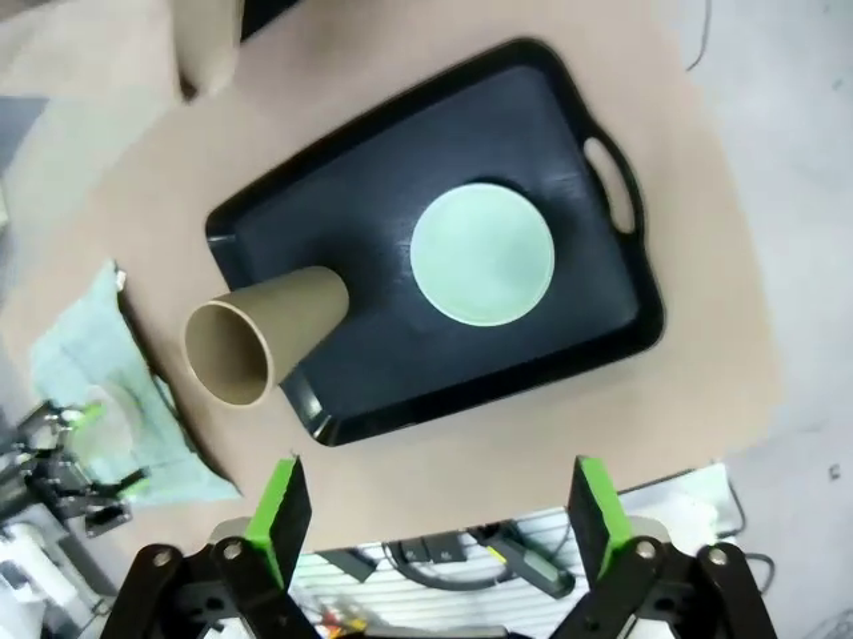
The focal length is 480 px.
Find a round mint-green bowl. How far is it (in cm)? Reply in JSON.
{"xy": [480, 254], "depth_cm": 38.0}
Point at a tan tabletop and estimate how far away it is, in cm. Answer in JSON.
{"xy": [121, 175], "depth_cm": 49.9}
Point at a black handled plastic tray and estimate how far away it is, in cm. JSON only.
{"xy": [401, 175], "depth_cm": 42.2}
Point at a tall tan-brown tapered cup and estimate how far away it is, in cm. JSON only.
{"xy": [268, 334], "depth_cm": 32.4}
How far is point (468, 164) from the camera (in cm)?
40.5
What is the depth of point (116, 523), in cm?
39.2
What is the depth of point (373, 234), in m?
0.448
